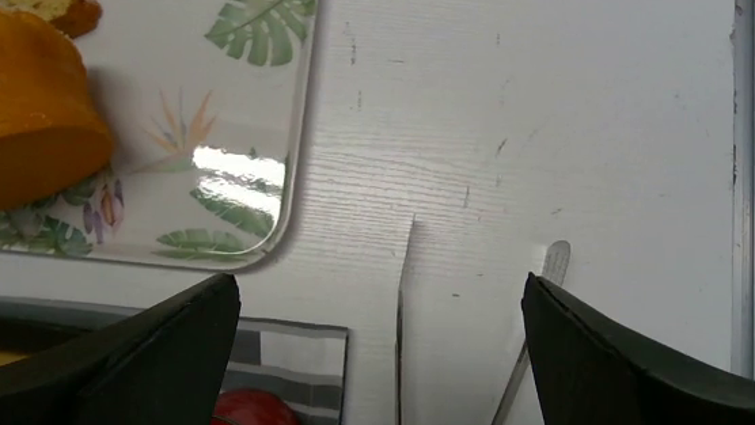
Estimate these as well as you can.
Prompt: Is the leaf-print tray at <198, 53> closer to the right or left edge of the photo?
Response: left

Prompt: Between saying the leaf-print tray at <198, 53> is on the photo's right and saying it is on the photo's left, which is accurate, the second or the first?
Response: the second

